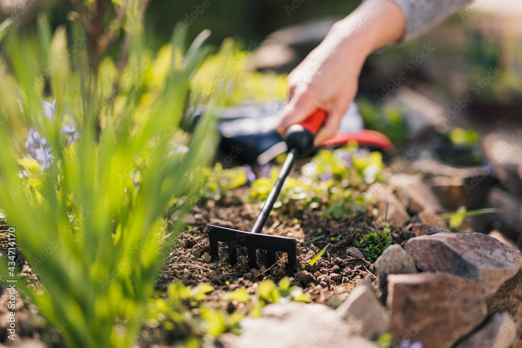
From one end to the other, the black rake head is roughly 8.5 cm.
